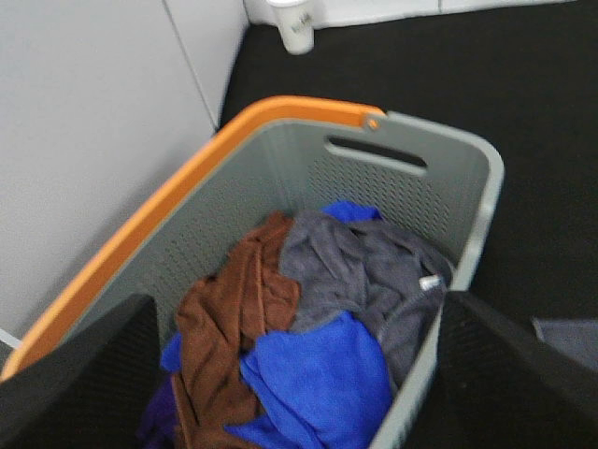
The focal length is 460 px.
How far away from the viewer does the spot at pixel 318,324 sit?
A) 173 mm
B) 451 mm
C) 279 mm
B
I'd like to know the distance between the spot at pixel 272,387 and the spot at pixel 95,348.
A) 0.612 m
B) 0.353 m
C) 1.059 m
B
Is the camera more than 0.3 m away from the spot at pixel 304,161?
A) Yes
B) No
A
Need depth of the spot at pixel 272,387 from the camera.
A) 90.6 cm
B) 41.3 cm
B
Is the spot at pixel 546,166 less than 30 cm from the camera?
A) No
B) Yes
A
